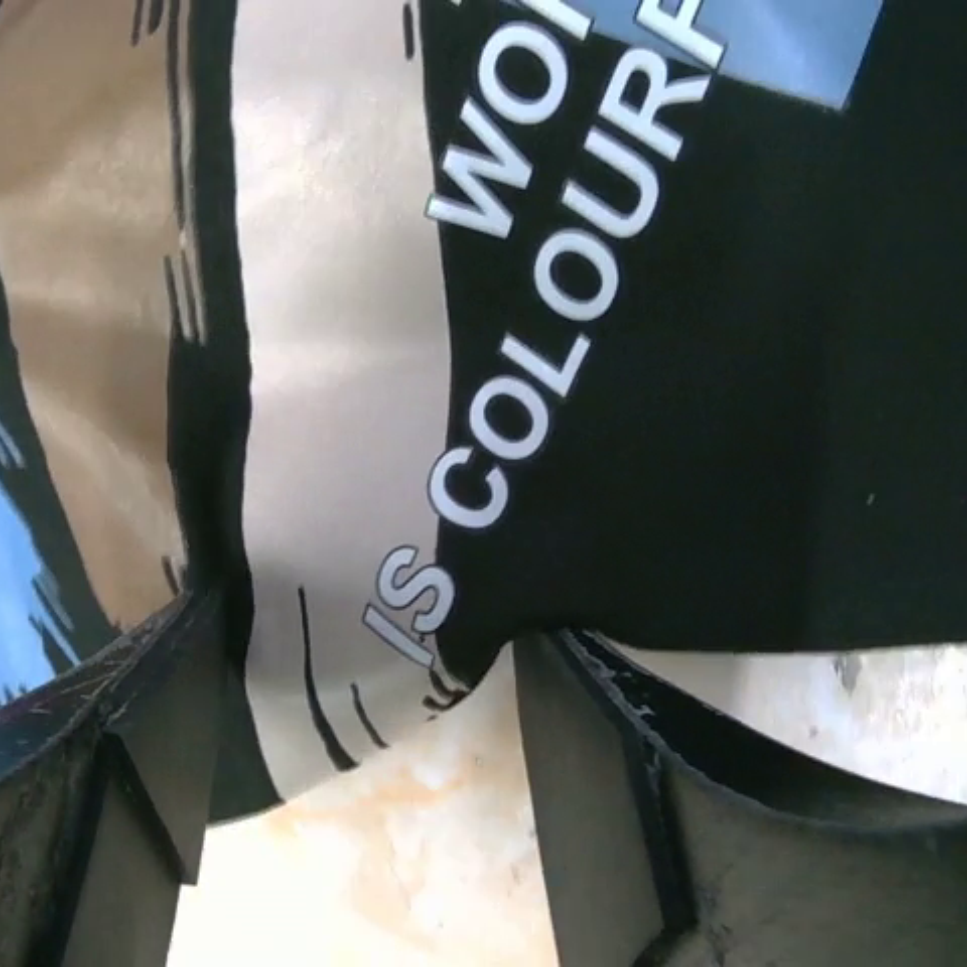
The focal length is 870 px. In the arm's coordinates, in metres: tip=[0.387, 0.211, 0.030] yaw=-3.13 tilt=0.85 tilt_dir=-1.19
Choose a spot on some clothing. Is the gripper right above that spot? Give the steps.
Clothing: pixel (152, 317)
Where the gripper would land: (364, 609)
Offset right in the image ≈ -0.026 m
Offset up in the image ≈ 0.048 m
Image right, in the arm's axes = (cos(yaw), sin(yaw)) = (cos(-3.13), sin(-3.13)) = (-1.000, -0.012)
Image up, in the arm's axes = (-sin(yaw), cos(yaw)) = (0.012, -1.000)
Move = offset right × image right + offset up × image up = -0.026 × (-1.000, -0.012) + 0.048 × (0.012, -1.000) = (0.027, -0.048) m
Target = tip + move = (0.387, 0.211) + (0.027, -0.048) = (0.414, 0.163) m
Distance to move = √(0.027² + (-0.048)²) = 0.055 m
Lined up (within 0.02 m)? 0.055 ≥ 0.02, so no
